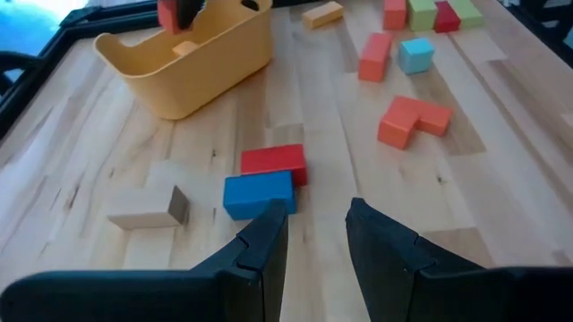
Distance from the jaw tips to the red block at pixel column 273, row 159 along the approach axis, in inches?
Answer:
~6.2 in
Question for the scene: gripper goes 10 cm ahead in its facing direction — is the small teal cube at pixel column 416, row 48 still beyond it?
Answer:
yep
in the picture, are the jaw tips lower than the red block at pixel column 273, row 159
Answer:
yep
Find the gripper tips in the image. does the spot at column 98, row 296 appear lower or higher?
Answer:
lower
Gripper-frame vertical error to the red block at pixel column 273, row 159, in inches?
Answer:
down: 1.3 in
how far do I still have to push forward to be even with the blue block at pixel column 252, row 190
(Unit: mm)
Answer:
~132 mm
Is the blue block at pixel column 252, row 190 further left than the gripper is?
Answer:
yep
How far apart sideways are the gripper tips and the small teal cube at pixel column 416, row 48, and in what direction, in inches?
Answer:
right: 5.5 in
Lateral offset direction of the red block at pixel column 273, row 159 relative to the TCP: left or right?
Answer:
left
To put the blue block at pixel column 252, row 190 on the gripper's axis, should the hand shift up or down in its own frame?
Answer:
down
